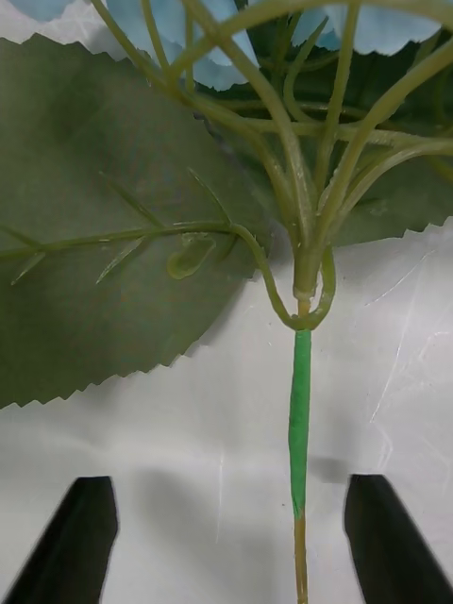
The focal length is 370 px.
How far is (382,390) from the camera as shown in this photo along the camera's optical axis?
4.10 inches

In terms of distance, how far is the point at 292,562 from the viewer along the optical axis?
121mm

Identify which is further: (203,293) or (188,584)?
(188,584)

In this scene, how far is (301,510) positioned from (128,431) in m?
0.060

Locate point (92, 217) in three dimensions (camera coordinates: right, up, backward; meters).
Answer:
(-0.037, 0.025, -0.107)

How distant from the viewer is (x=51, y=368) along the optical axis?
4.68 inches

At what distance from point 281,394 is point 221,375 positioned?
19mm

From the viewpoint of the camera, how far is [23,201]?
110 mm

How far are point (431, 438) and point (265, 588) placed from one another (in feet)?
0.248

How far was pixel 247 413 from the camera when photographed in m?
0.112

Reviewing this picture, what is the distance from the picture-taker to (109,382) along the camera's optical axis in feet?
0.387

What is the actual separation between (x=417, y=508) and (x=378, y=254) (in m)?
0.077

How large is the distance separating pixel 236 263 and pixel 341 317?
3.3cm

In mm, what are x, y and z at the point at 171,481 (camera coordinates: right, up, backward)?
(-16, -58, -121)

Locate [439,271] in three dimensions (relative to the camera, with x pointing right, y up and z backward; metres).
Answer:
(0.056, 0.008, -0.096)

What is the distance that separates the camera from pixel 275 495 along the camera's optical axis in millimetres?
116

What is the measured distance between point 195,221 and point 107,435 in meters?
0.075

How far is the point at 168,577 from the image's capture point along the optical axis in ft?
0.423

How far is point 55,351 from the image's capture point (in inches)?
4.62

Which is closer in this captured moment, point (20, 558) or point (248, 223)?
point (248, 223)

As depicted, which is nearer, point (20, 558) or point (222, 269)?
point (222, 269)
